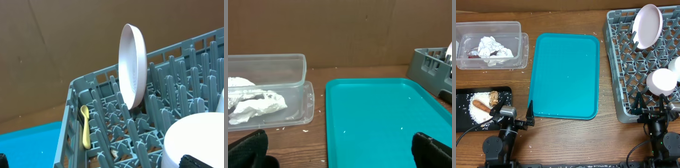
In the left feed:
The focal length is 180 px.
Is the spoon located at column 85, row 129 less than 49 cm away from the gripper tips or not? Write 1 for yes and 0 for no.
1
